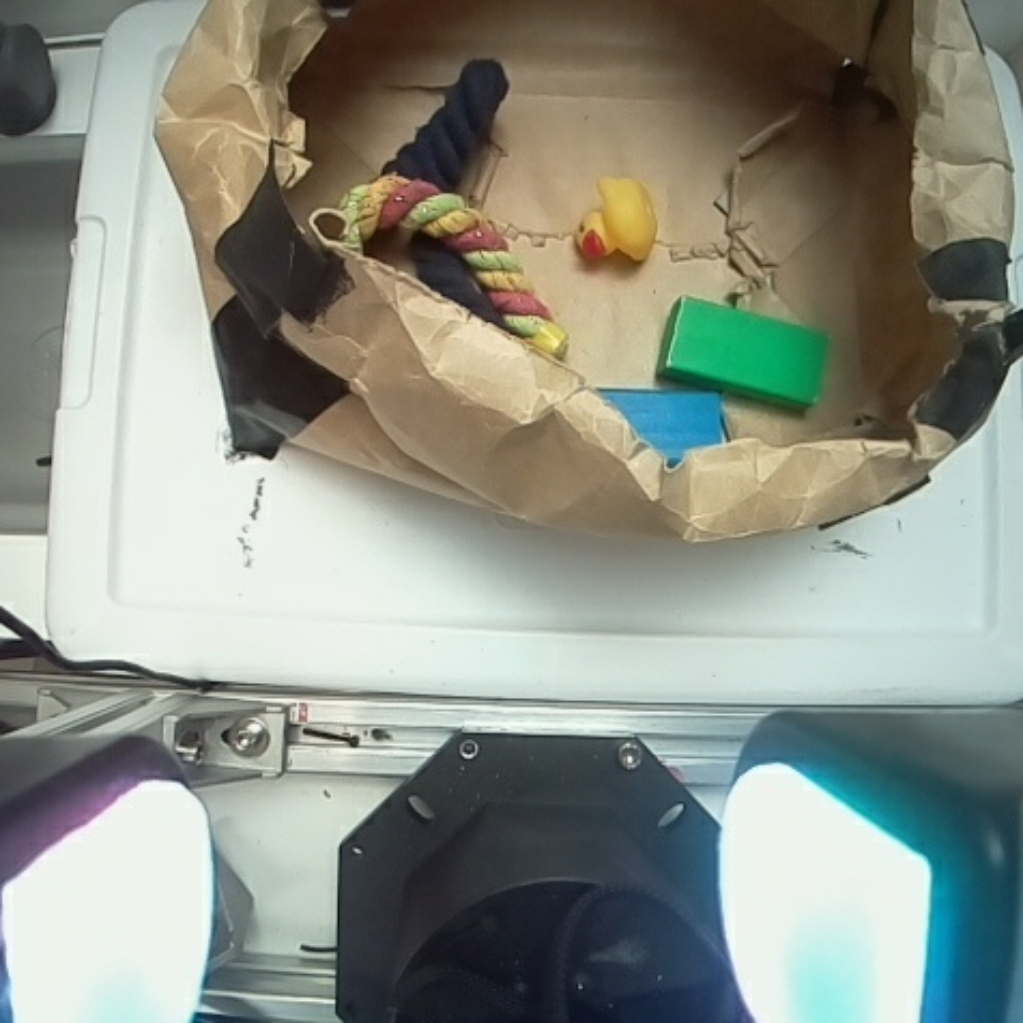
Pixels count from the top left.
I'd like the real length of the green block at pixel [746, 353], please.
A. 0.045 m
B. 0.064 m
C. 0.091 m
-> B. 0.064 m
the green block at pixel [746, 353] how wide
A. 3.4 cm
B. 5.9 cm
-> A. 3.4 cm
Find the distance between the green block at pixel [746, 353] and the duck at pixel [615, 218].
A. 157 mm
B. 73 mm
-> B. 73 mm
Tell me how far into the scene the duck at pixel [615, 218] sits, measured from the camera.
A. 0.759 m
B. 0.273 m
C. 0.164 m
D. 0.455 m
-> B. 0.273 m
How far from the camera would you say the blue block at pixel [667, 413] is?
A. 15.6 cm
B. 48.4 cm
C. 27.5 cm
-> C. 27.5 cm
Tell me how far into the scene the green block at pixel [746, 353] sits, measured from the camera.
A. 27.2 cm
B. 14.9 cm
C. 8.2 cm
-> A. 27.2 cm
